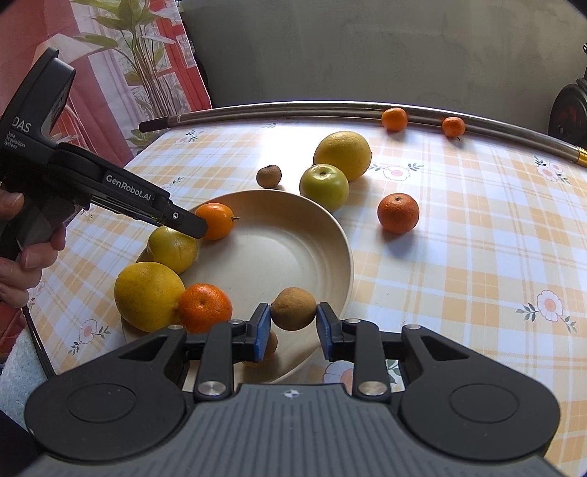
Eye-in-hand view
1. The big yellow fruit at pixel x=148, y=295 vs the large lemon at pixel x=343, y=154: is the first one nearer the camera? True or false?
true
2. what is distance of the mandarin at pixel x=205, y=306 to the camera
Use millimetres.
approximately 168 millimetres
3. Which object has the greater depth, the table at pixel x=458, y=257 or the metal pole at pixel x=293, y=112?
the metal pole
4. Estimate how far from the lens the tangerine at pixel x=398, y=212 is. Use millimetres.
approximately 210 millimetres
